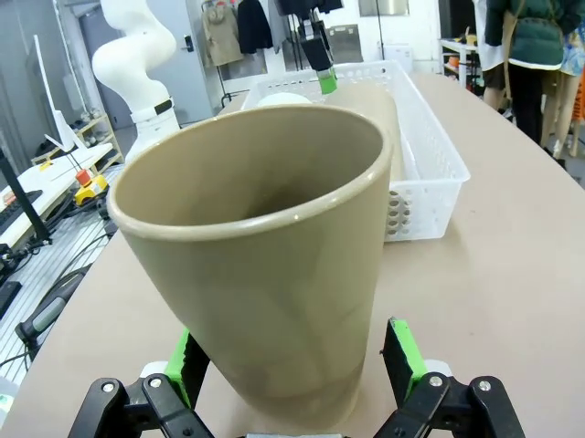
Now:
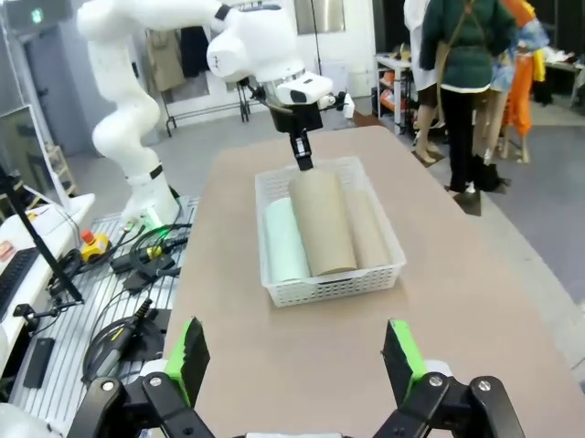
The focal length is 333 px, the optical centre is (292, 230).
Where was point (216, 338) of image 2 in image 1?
[138, 285]
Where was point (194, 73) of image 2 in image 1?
[251, 49]
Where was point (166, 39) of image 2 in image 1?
[223, 14]
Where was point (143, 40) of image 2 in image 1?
[200, 15]
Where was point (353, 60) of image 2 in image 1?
[417, 46]
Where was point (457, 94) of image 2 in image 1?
[526, 70]
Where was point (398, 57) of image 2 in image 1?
[464, 41]
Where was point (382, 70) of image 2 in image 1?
[447, 55]
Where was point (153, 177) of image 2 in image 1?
[158, 112]
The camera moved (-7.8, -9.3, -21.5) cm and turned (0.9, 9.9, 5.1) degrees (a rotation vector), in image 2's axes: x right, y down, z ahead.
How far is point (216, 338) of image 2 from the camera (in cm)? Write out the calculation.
Match in image 1: (138, 285)
Lens distortion: too large to triangulate
Depth by eye ≈ 48.4 cm
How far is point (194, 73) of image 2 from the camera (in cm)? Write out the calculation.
Match in image 1: (251, 49)
Lens distortion: too large to triangulate
Depth by eye ≈ 347.5 cm
